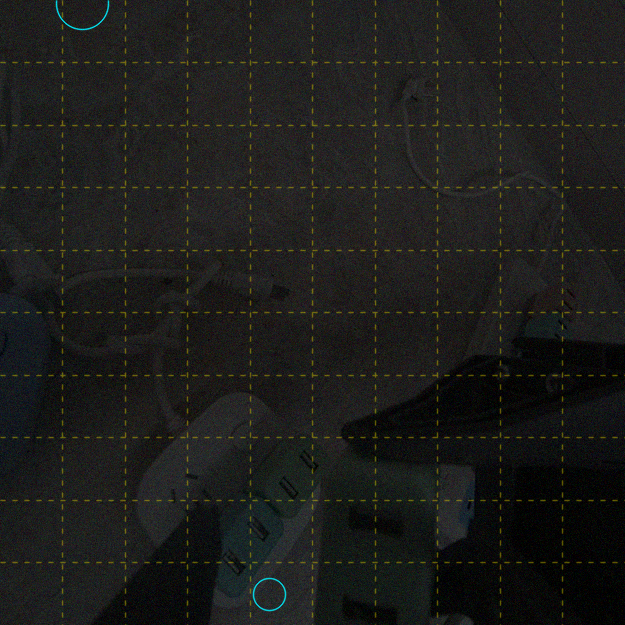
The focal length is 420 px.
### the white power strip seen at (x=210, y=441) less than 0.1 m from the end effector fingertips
No.

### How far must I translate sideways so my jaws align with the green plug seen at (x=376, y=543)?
Approximately 0.009 m right.

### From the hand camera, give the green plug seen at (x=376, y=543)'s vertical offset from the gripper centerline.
0.003 m down relative to the gripper axis.

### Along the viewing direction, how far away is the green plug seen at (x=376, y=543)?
Roughly 0.095 m.

